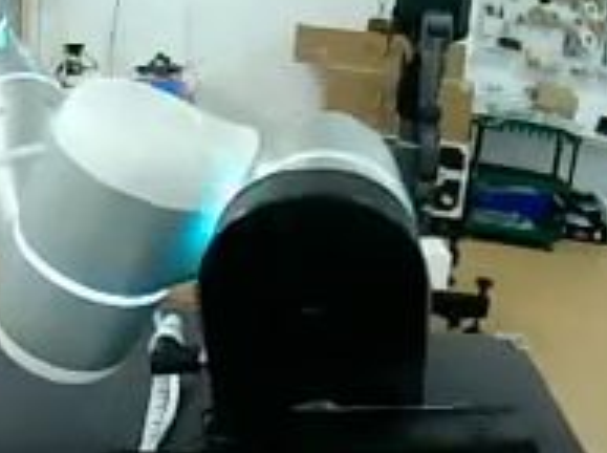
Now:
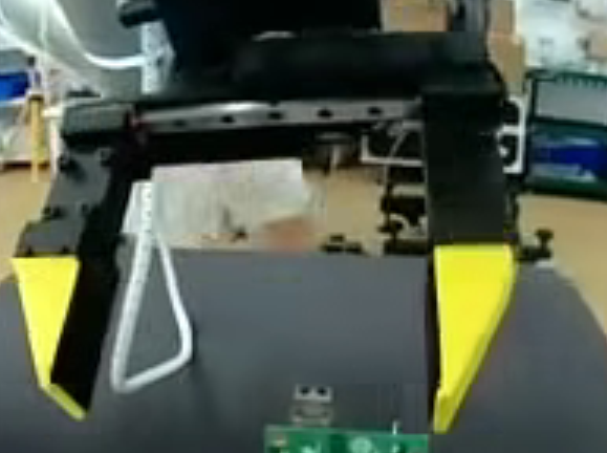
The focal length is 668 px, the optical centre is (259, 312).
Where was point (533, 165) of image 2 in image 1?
[472, 210]
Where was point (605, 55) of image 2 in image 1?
[552, 105]
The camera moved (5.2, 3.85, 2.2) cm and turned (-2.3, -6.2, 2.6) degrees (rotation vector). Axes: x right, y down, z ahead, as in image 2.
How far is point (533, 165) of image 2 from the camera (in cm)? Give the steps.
In image 1: (472, 210)
Lens distortion: too large to triangulate
Depth ≈ 374.8 cm
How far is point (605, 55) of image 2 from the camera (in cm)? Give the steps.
In image 1: (552, 105)
Lens distortion: too large to triangulate
Depth ≈ 378.0 cm
